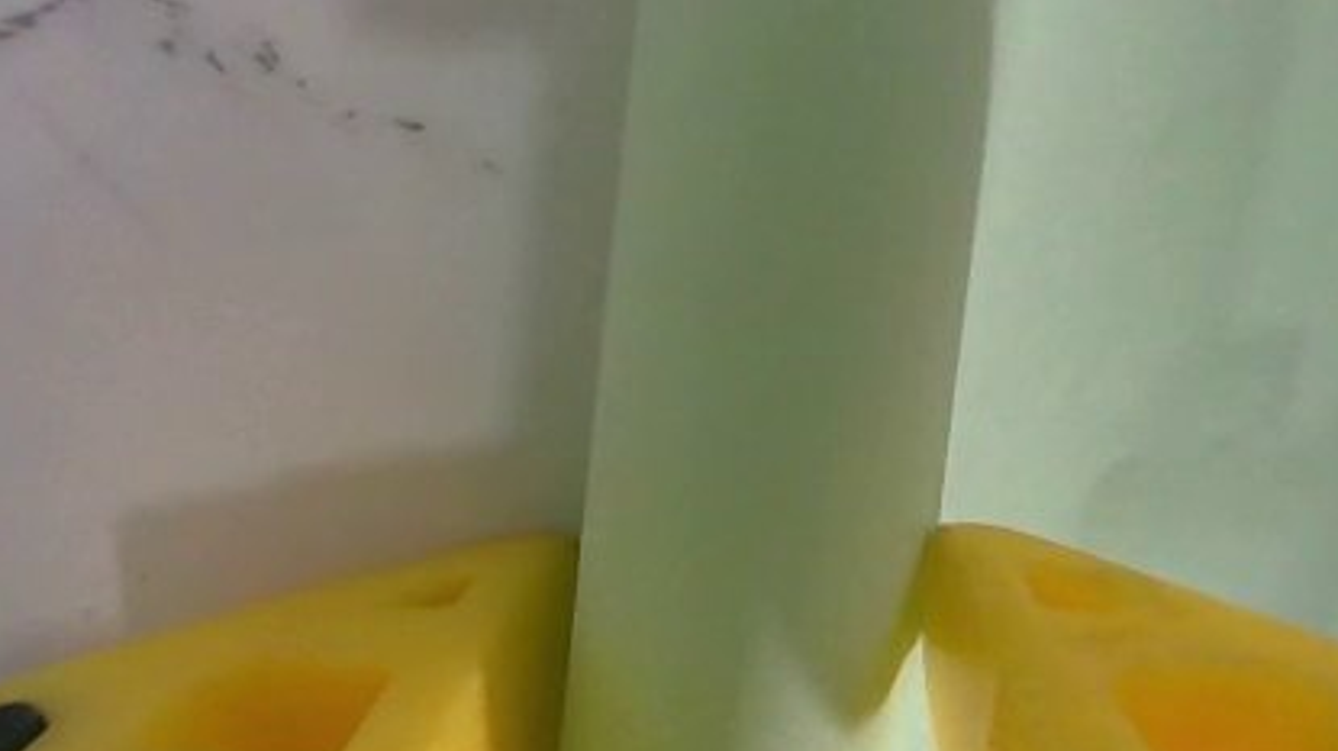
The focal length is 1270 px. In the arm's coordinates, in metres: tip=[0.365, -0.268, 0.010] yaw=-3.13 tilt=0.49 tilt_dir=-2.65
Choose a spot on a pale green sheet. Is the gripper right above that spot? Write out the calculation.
Pale green sheet: at (1152, 8)
Where the gripper would land: (743, 587)
Gap right in the picture ≈ 0.034 m
Gap up in the picture ≈ 0.042 m
Picture right, in the arm's axes = (cos(yaw), sin(yaw)) = (cos(-3.13), sin(-3.13)) = (-1.000, -0.012)
Picture up, in the arm's axes = (-sin(yaw), cos(yaw)) = (0.012, -1.000)
Move = gap right × picture right + gap up × picture up = 0.034 × (-1.000, -0.012) + 0.042 × (0.012, -1.000) = (-0.033, -0.042) m
Goal = tip + move = (0.365, -0.268) + (-0.033, -0.042) = (0.332, -0.310) m
Length of the move = √((-0.033)² + (-0.042)²) = 0.053 m
Lined up (within 0.02 m)? 0.053 ≥ 0.02, so no
